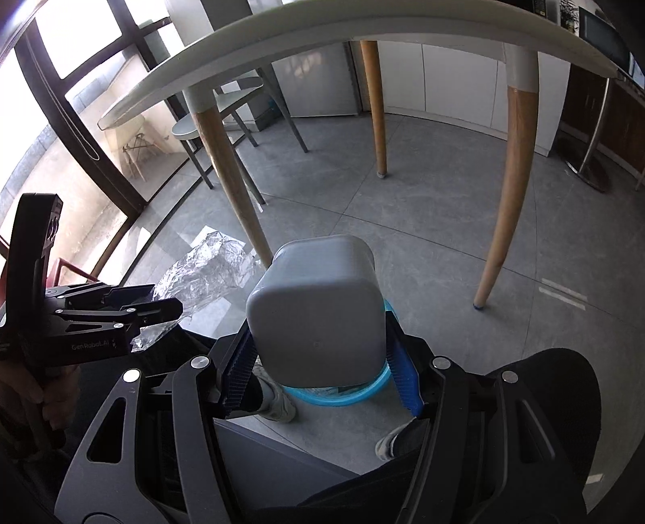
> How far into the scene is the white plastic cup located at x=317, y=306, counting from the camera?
0.09 m.
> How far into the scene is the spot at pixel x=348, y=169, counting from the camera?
1.10 m.
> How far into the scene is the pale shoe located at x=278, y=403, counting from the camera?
0.55 m.
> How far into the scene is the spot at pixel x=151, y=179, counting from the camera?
1.64 m.
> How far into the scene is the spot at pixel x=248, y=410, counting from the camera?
0.49 m.
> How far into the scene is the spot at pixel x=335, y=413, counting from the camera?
0.58 m.
